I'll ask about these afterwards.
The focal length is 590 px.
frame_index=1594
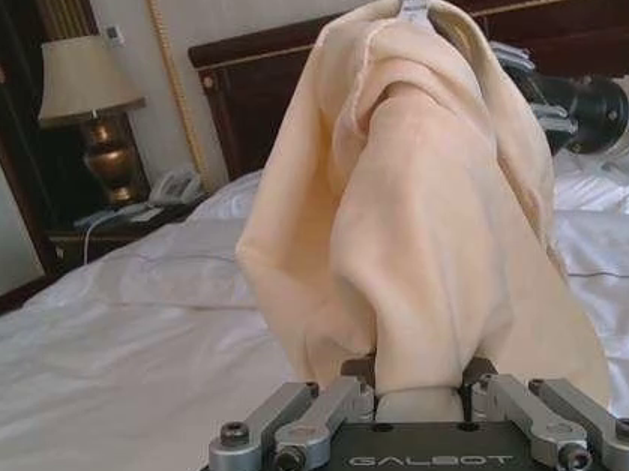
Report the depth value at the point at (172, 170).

Its depth is about 8.8 feet.

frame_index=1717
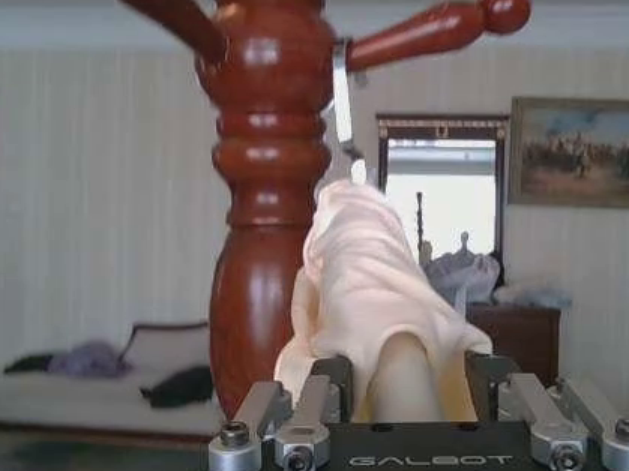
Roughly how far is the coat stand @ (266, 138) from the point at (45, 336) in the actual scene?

Around 12.7 feet, point to point.

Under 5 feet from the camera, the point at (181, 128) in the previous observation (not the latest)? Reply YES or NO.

NO.

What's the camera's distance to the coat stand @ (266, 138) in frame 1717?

1.1 feet or so.

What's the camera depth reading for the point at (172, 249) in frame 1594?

Estimated at 5.7 feet.

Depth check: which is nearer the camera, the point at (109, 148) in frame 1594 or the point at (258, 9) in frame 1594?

The point at (258, 9) in frame 1594 is closer to the camera.

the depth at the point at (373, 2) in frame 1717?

Roughly 10.8 feet from the viewpoint.

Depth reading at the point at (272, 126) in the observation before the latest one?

The point at (272, 126) in the observation before the latest one sits about 8.0 feet away.

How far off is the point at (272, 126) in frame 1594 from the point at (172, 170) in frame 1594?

Looks like 1.8 feet.

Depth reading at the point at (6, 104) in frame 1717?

It's 12.6 feet away.

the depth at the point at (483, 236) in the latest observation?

It's 10.6 feet away.

